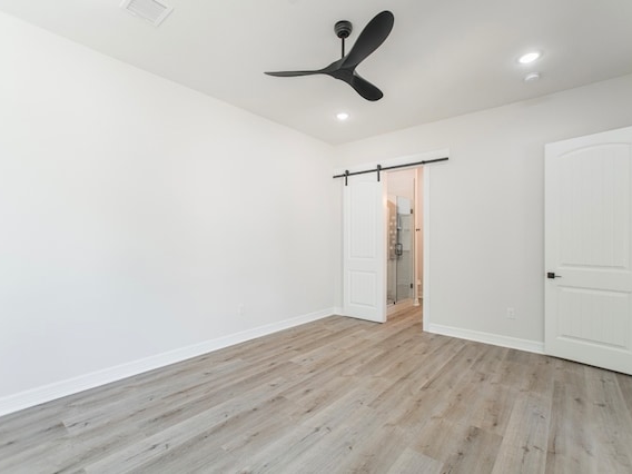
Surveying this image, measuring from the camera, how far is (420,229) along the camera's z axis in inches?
250

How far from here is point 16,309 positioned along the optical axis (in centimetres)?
236

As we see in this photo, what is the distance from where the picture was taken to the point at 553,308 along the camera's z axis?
320 cm

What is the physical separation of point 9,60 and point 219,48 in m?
1.56

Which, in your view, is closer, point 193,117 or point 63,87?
point 63,87

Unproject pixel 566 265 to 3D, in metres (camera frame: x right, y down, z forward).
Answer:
(2.67, 0.30, 3.12)

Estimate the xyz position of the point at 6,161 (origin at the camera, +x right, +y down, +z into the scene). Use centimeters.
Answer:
(-234, -57, 234)

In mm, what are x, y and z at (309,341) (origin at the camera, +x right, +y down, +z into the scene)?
(-73, 1328, 3844)

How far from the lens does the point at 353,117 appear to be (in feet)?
13.4

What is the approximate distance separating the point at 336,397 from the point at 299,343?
135cm

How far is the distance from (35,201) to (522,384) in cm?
437

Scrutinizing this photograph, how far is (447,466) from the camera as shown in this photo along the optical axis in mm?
1684

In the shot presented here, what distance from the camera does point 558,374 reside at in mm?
2813

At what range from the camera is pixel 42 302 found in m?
2.47

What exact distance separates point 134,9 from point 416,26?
2117 mm

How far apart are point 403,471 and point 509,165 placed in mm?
3464

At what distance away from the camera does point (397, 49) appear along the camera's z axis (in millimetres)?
2594

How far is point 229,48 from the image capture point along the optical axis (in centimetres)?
266

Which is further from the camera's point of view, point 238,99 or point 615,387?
point 238,99

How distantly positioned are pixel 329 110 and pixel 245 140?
3.81 feet
